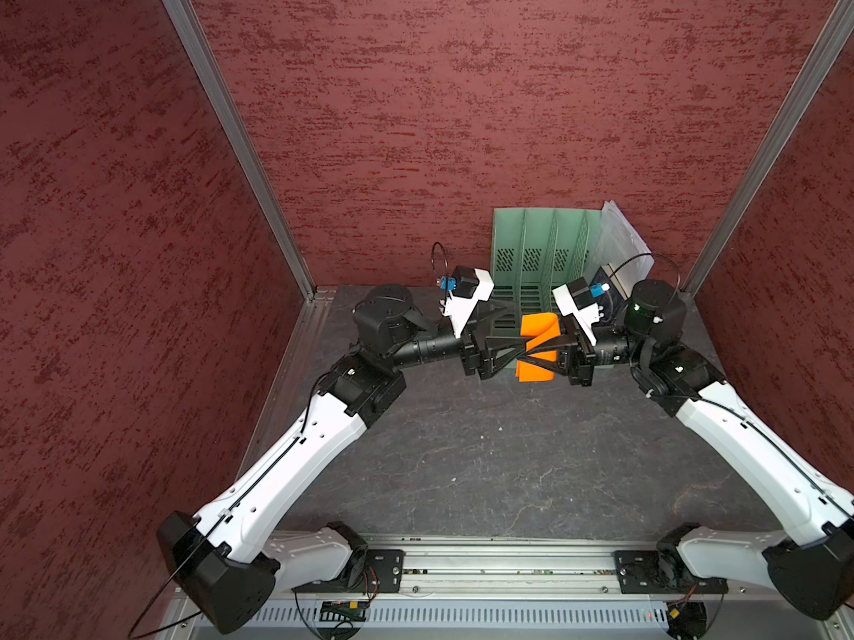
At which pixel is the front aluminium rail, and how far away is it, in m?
(439, 570), 0.770 m
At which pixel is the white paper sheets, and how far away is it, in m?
(621, 248), 0.985 m
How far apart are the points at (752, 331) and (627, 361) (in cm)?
62.8
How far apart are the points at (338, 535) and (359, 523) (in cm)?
16.4
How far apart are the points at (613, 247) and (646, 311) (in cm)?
55.4
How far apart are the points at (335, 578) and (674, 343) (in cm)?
62.6
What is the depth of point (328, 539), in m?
0.622
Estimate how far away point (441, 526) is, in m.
0.809
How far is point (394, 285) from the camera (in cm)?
49.3
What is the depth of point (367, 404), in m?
0.479
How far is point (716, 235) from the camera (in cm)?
108.3
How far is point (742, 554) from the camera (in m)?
0.523
